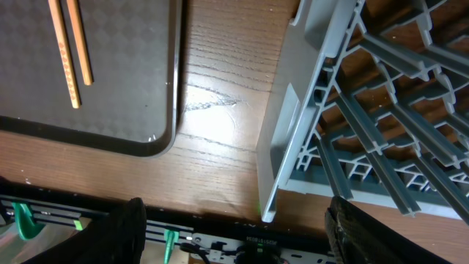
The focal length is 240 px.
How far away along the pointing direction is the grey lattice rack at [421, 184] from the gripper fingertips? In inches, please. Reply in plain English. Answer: Projected onto the approach axis, the distance from the fingertips to the grey lattice rack at [421, 184] comes to 5.7 in.
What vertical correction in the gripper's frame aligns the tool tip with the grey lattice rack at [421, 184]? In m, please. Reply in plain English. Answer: For the arm to point straight at the grey lattice rack at [421, 184], its up/down shift in the gripper's frame is 0.093 m down.
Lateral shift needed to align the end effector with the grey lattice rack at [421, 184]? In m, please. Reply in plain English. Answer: Compared with the fingertips, the grey lattice rack at [421, 184] sits off to the side by 0.210 m to the right.
